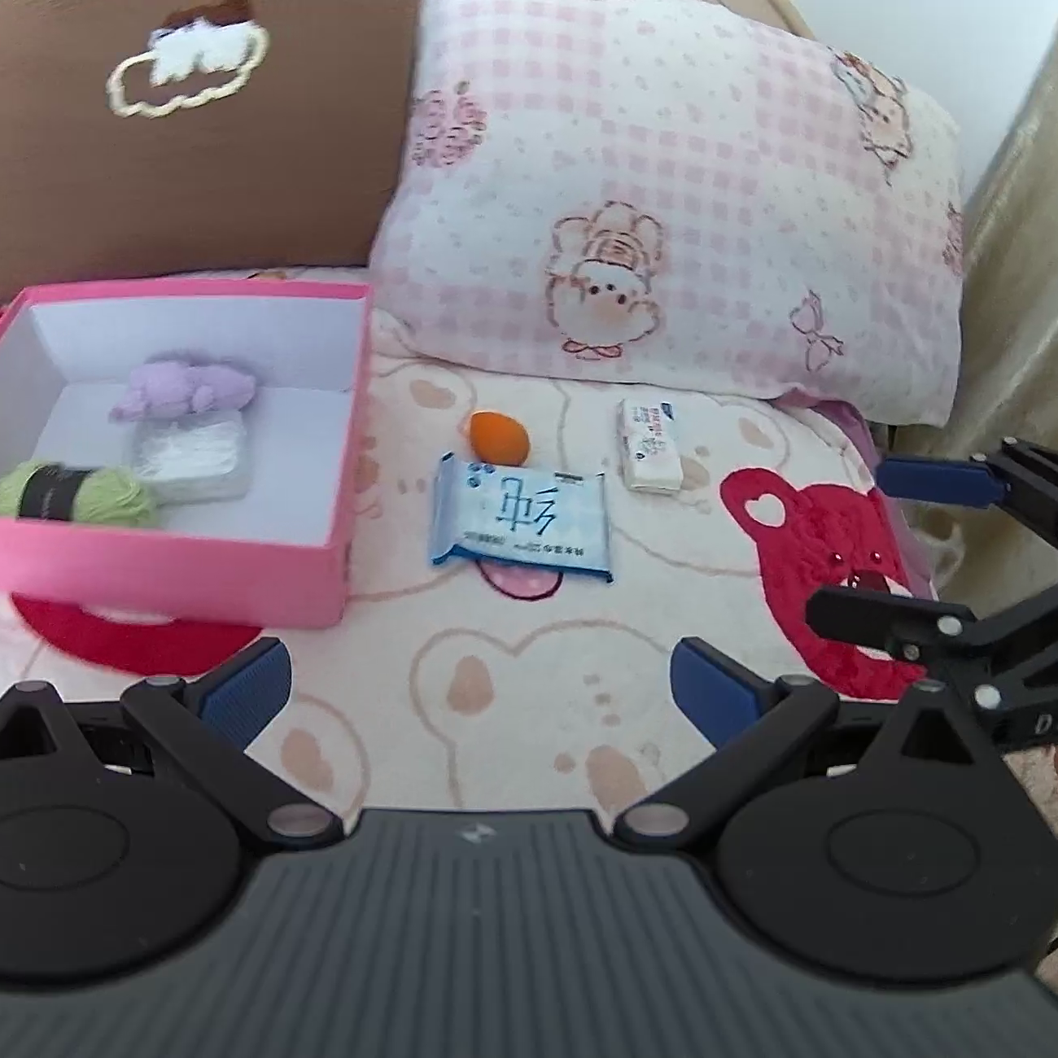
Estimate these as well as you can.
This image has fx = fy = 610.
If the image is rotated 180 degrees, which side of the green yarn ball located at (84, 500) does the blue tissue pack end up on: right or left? left
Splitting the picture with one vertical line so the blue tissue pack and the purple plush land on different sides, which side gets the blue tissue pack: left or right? right
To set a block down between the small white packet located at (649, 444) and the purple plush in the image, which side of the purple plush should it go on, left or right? right
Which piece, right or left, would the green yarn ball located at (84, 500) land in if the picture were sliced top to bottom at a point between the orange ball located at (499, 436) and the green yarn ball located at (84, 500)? left
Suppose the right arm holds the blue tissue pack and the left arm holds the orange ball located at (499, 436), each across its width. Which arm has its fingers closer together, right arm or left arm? left arm
